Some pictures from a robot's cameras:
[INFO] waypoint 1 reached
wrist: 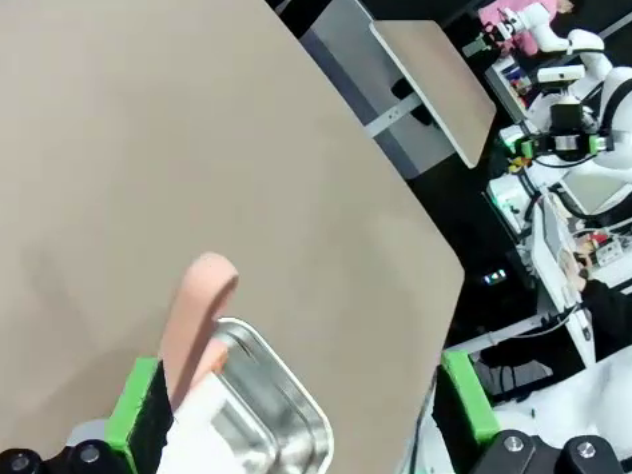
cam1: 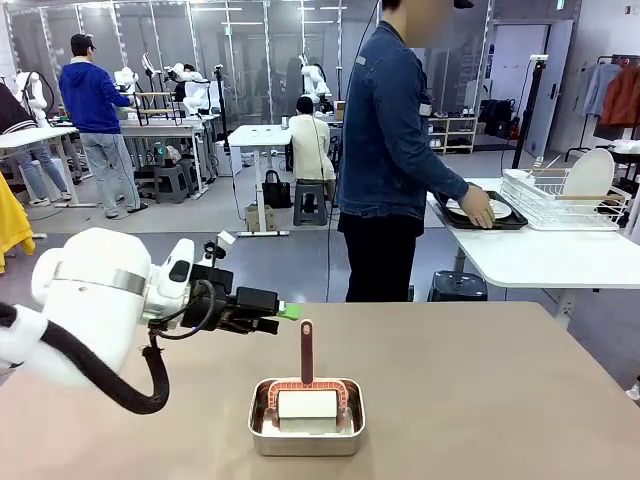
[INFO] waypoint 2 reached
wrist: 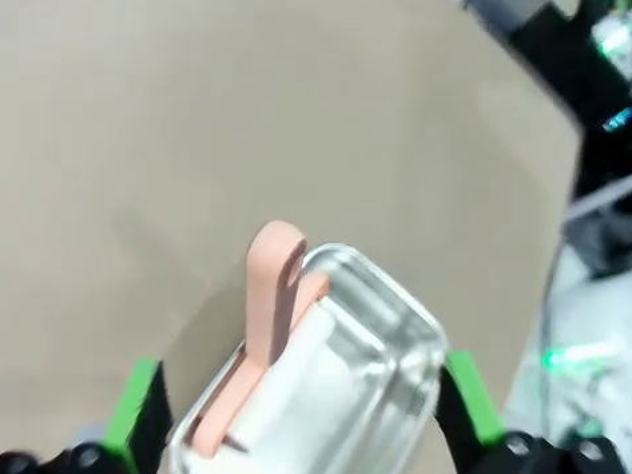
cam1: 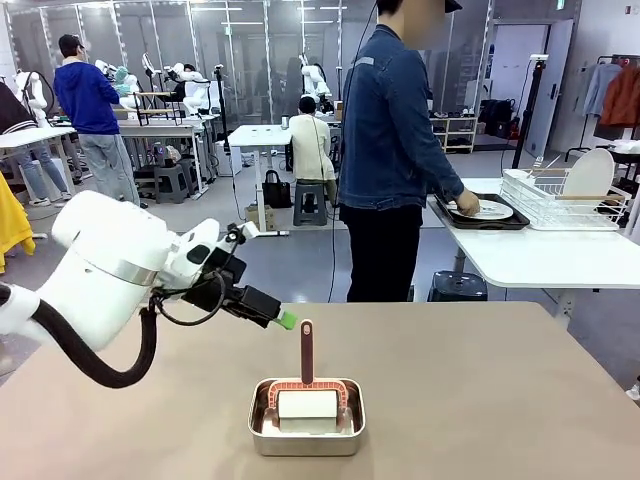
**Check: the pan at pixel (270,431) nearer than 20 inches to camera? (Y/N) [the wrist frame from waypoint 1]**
Y

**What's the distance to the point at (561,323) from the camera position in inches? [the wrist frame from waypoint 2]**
26.3 inches

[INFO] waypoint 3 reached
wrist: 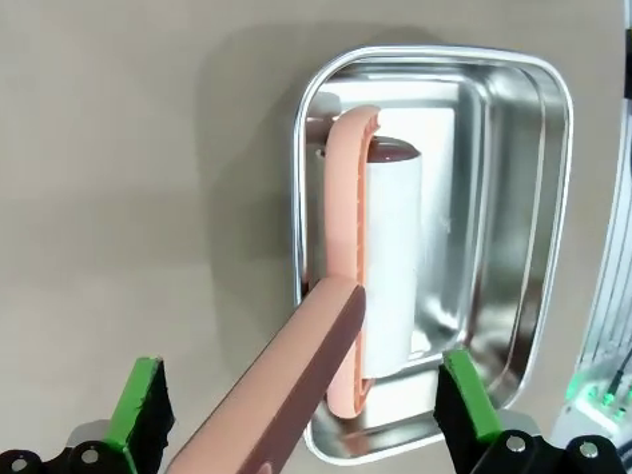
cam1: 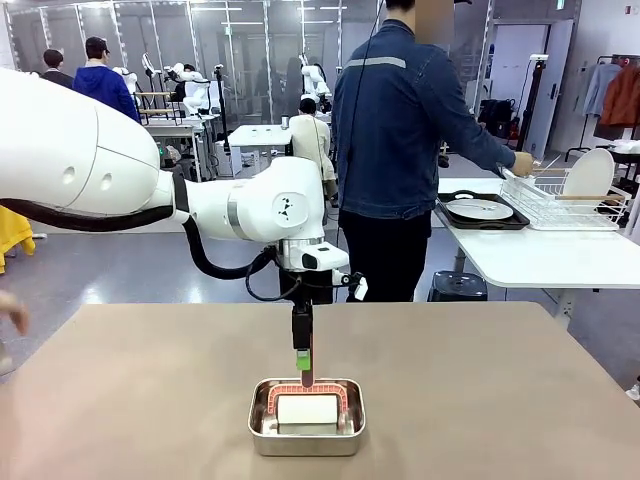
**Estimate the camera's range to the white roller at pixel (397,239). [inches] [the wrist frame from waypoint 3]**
7.4 inches

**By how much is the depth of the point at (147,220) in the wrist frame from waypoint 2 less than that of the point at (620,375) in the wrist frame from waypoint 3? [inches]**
9.4 inches

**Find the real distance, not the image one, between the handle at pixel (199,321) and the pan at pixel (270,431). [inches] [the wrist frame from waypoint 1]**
7.8 inches

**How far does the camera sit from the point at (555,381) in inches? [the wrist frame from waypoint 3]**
13.4 inches

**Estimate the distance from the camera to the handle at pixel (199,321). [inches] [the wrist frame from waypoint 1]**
7.2 inches

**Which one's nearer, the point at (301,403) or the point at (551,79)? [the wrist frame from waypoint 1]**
The point at (301,403)

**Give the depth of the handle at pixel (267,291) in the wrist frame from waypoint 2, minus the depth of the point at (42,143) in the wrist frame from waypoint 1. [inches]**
-5.4 inches

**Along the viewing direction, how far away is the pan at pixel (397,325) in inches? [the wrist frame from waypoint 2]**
13.6 inches

